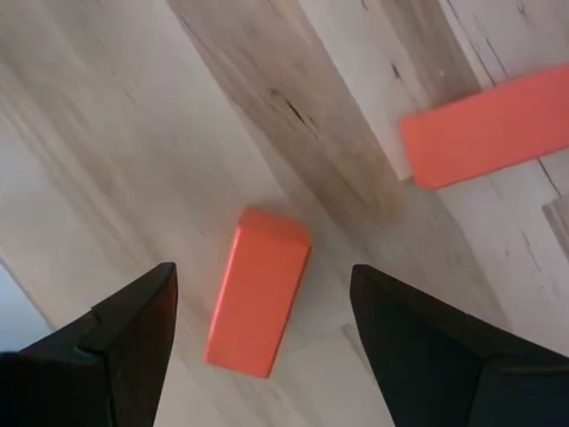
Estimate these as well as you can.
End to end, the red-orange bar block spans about 0.065 m.
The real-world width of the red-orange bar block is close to 0.028 m.
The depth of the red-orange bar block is 0.145 m.
